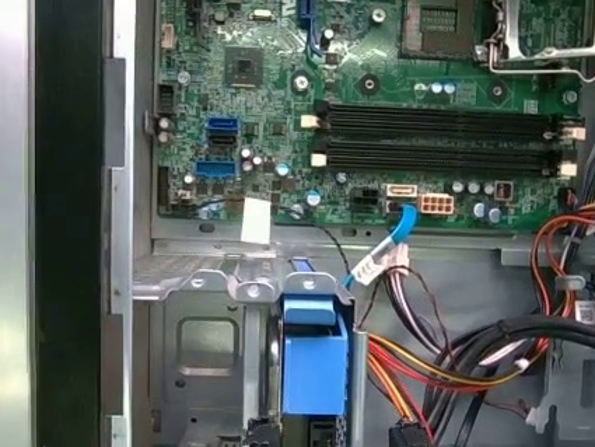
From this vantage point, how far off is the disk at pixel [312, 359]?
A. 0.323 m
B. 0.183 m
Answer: B
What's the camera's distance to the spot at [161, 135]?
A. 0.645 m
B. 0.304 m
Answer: B
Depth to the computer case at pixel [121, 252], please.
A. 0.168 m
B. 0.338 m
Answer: A
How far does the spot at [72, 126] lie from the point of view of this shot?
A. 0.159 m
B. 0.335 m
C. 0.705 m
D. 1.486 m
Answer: A
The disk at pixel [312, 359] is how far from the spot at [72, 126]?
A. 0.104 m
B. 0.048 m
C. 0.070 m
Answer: A
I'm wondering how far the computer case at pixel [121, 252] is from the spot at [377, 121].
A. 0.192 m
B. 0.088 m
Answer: A
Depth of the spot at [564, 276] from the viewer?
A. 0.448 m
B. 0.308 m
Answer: B
